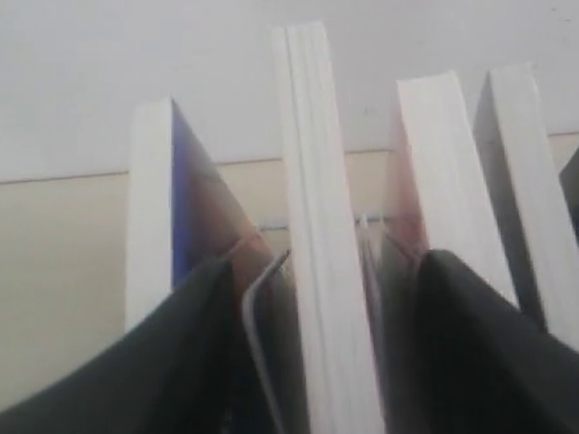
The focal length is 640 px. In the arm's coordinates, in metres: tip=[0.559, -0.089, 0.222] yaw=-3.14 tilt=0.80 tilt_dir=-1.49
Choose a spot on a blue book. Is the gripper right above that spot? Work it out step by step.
Blue book: at (192, 200)
Where the gripper would land: (341, 347)
Offset right in the picture ≈ -0.045 m
Offset up in the picture ≈ 0.046 m
Picture right, in the arm's axes = (cos(yaw), sin(yaw)) = (cos(-3.14), sin(-3.14)) = (-1.000, -0.002)
Picture up, in the arm's axes = (-sin(yaw), cos(yaw)) = (0.002, -1.000)
Move = offset right · picture right + offset up · picture up = -0.045 · (-1.000, -0.002) + 0.046 · (0.002, -1.000) = (0.045, -0.046) m
Goal = tip + move = (0.559, -0.089) + (0.045, -0.046) = (0.604, -0.135) m
Distance to move = √(0.045² + (-0.046)²) = 0.064 m
Lined up (within 0.02 m)? 0.064 ≥ 0.02, so no
